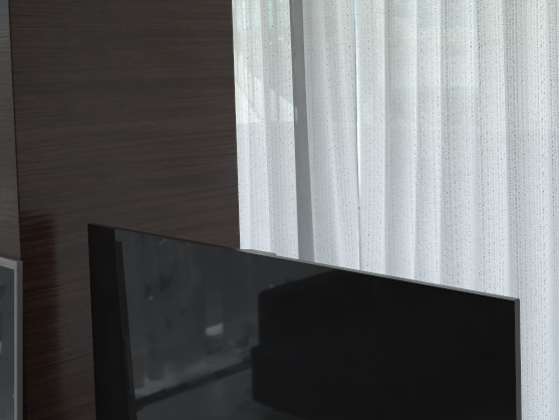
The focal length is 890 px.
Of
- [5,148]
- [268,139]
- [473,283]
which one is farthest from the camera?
[268,139]

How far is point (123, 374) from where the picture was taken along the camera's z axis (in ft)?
7.57

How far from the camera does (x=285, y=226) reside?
3737mm

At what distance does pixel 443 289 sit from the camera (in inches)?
62.7

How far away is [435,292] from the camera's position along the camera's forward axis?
1.60 m

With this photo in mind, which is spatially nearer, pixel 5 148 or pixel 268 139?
pixel 5 148

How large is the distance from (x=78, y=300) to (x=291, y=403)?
0.82 m

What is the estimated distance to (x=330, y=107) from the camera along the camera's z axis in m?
3.45

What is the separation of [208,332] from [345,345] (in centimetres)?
41

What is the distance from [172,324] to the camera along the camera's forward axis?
2.14 meters

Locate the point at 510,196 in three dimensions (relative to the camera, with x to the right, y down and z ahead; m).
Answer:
(0.75, -0.05, 2.95)

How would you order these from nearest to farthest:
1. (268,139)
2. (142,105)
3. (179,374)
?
1. (179,374)
2. (142,105)
3. (268,139)

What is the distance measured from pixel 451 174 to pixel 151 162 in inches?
43.3

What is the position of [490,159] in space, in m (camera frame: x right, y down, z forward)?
(0.71, -0.17, 3.04)

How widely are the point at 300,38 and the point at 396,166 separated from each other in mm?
690

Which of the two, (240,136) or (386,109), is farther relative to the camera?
(240,136)

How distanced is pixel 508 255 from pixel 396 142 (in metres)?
0.55

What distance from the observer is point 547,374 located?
3040mm

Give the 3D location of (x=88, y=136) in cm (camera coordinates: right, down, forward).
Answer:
(-53, -20, 242)

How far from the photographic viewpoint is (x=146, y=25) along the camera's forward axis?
99.5 inches

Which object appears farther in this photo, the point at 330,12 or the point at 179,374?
the point at 330,12

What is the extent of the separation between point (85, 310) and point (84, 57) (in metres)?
0.70

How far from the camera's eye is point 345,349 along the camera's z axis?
177 centimetres
